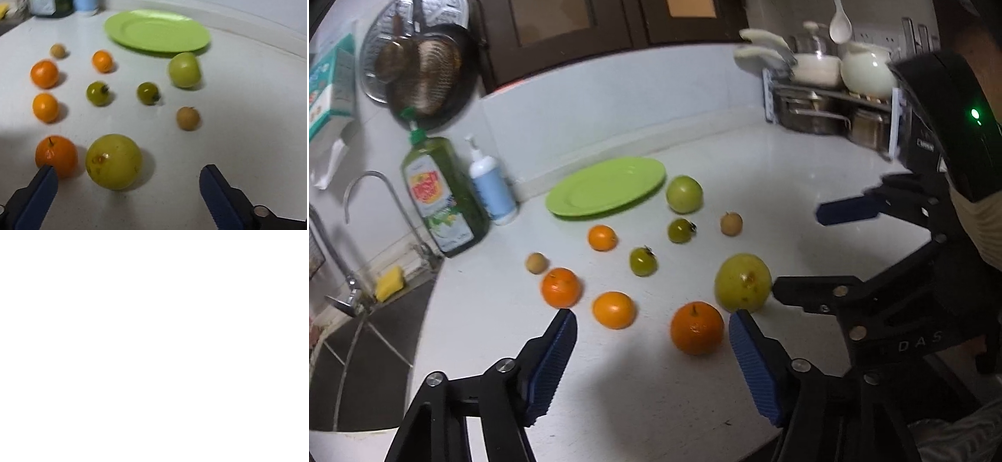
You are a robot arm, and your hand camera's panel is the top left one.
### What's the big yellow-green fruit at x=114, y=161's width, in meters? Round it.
~0.05 m

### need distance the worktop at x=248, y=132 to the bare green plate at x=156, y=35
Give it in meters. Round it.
~0.27 m

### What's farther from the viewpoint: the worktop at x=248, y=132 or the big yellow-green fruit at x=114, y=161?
The worktop

